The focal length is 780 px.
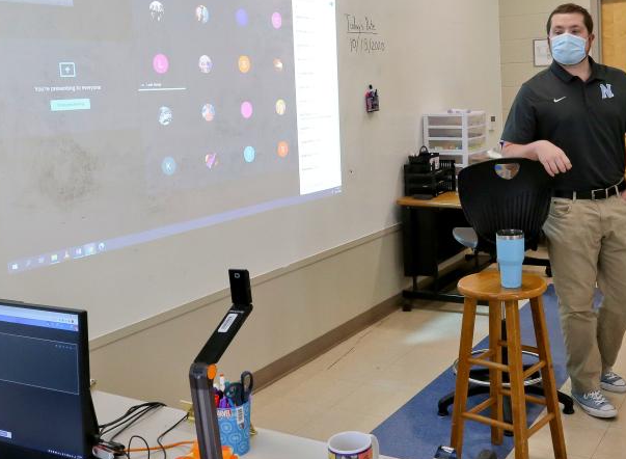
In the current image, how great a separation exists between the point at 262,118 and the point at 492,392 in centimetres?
166

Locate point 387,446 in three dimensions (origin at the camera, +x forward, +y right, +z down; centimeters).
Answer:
(334, 31, 91)

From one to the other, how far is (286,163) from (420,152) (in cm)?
159

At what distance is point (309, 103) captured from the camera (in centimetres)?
421

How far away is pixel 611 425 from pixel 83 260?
2324 millimetres

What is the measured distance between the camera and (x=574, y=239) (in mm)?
3322

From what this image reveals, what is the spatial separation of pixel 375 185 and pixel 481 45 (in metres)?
2.21

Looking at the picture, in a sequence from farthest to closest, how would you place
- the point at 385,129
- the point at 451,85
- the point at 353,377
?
the point at 451,85 → the point at 385,129 → the point at 353,377

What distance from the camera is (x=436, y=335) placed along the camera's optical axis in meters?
4.79

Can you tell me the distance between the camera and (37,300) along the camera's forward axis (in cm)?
276

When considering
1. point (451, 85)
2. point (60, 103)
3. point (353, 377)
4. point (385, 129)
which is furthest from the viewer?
point (451, 85)

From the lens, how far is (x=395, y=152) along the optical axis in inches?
204

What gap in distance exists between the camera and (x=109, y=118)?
2.99 meters

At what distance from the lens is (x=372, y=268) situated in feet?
16.4

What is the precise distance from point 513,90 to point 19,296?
533 cm

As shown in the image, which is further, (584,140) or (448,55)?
(448,55)

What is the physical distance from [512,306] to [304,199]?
5.08 ft

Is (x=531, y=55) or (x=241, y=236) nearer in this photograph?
(x=241, y=236)

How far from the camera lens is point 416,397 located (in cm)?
385

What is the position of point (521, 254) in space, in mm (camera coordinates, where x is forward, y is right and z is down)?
(2923, 766, 93)

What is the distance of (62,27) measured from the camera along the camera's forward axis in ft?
9.14

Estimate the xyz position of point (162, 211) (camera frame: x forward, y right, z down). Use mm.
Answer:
(3266, -635, -77)

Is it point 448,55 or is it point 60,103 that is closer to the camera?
point 60,103
